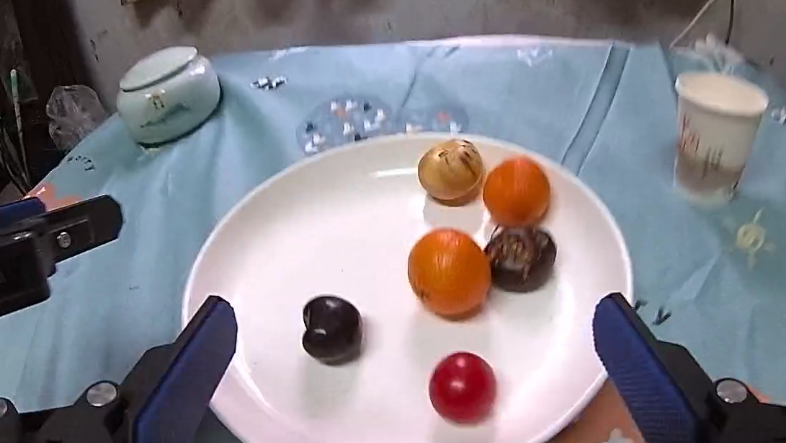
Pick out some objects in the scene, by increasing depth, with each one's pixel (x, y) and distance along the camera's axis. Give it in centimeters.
- red cherry tomato: [462, 387]; 17.5 cm
- orange fruit: [449, 272]; 21.9 cm
- white paper cup: [720, 115]; 23.7 cm
- dark brown dried mushroom: [521, 259]; 23.9 cm
- orange fruit: [516, 193]; 27.2 cm
- small yellow fruit: [451, 172]; 30.0 cm
- clear plastic bag: [73, 112]; 91.4 cm

